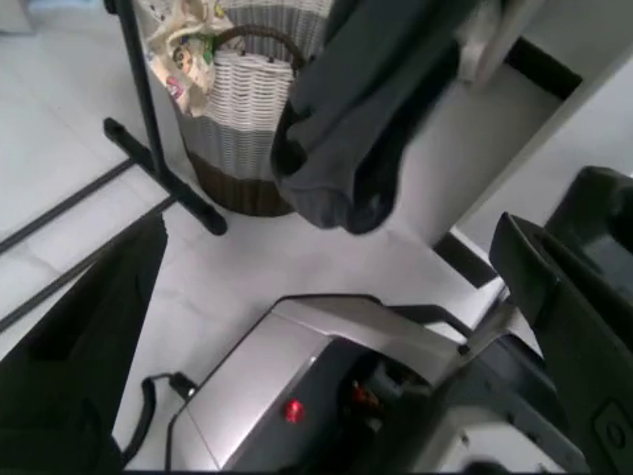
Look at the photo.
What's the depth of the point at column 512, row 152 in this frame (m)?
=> 1.27
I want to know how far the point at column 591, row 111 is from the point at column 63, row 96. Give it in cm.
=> 114
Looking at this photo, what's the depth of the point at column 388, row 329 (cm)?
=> 67
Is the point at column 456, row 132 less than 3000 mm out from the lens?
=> Yes.
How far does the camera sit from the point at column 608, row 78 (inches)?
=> 23
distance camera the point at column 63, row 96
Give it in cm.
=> 107
